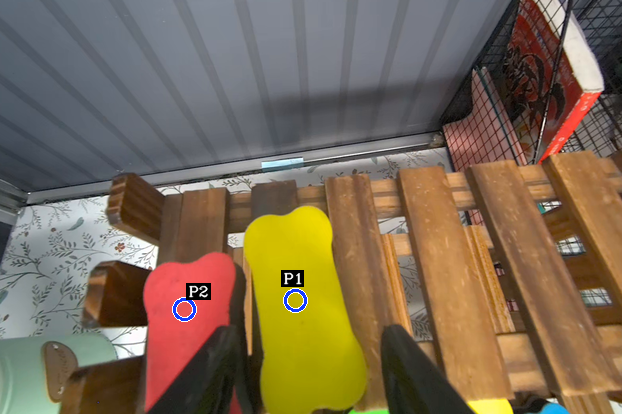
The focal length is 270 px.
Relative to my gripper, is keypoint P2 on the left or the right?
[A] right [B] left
B
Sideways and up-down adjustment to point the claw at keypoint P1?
0.4 centimeters left; 0.4 centimeters up
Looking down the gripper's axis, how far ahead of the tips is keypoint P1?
1.3 centimeters
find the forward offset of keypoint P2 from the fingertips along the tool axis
1.2 centimeters
